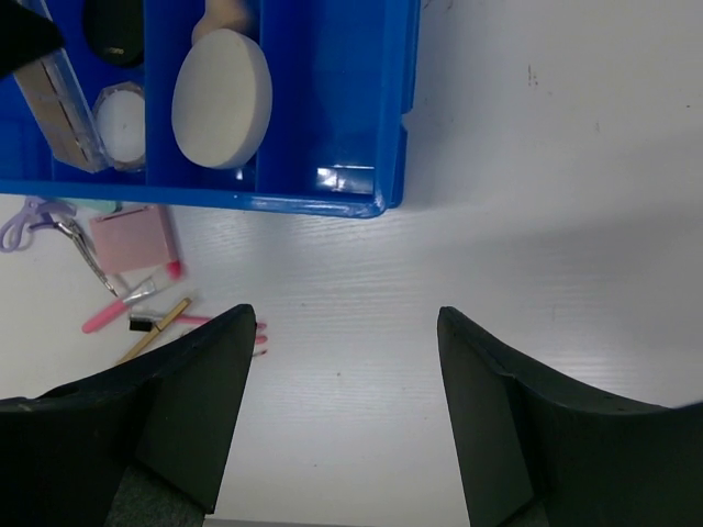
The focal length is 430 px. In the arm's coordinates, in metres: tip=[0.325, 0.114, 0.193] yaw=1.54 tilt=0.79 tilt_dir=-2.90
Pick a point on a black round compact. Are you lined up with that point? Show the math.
Black round compact: at (113, 22)
Where the gripper would land if lowered vertically: (418, 259)
Offset right in the picture ≈ -0.222 m
Offset up in the picture ≈ 0.175 m
Picture right, in the arm's axes = (cos(yaw), sin(yaw)) = (cos(1.54), sin(1.54)) = (0.031, 1.000)
Picture up, in the arm's axes = (-sin(yaw), cos(yaw)) = (-1.000, 0.031)
Move = offset right × picture right + offset up × picture up = -0.222 × (0.031, 1.000) + 0.175 × (-1.000, 0.031) = (-0.182, -0.217) m
New position = tip + move = (0.325, 0.114) + (-0.182, -0.217) = (0.143, -0.103) m
Length of the move = √((-0.182)² + (-0.217)²) = 0.283 m
Lined up (within 0.02 m)? 0.283 ≥ 0.02, so no
